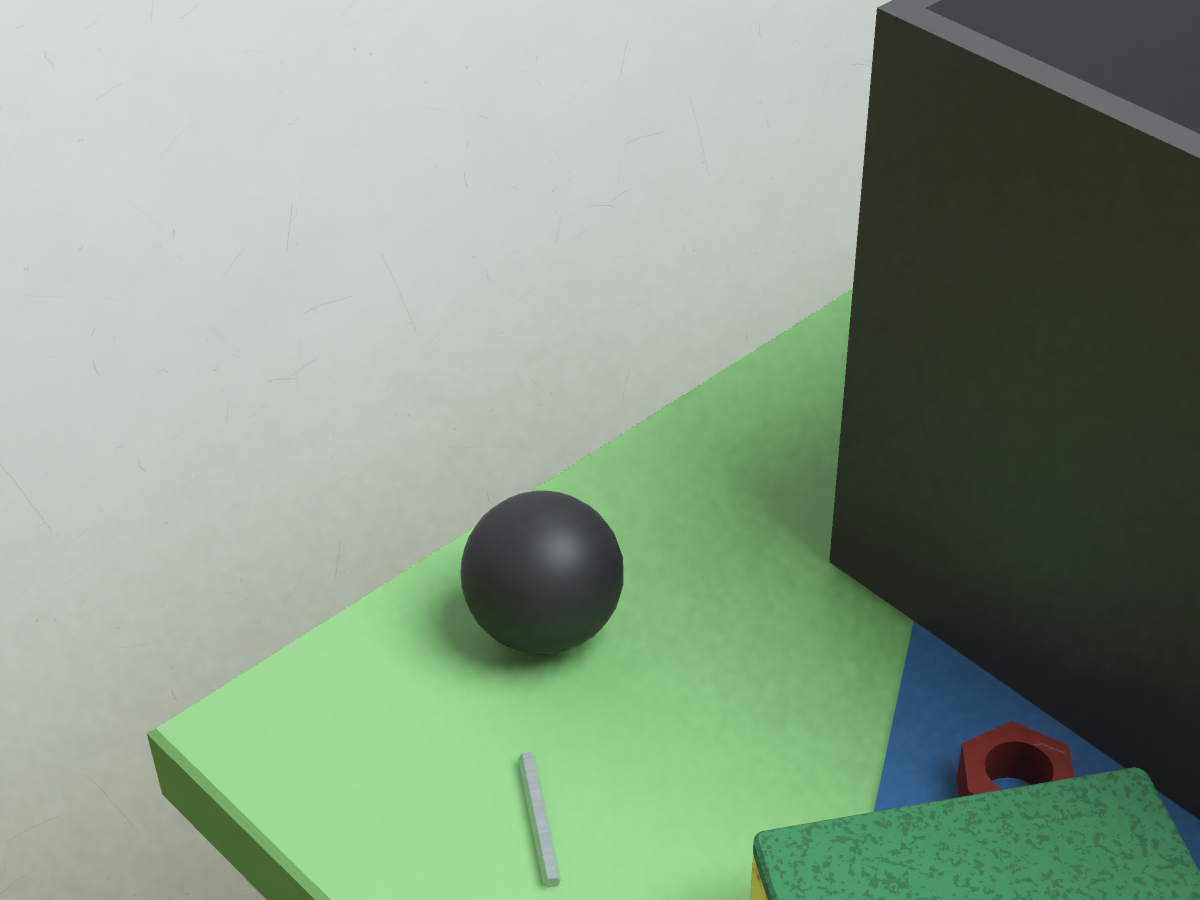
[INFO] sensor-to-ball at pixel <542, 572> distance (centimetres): 49
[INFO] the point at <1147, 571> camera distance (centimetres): 44
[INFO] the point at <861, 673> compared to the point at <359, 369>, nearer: point at <861, 673>
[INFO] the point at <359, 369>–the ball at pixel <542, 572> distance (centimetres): 46
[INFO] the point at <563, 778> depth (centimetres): 48
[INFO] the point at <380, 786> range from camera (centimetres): 48
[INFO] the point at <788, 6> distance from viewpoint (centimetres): 103
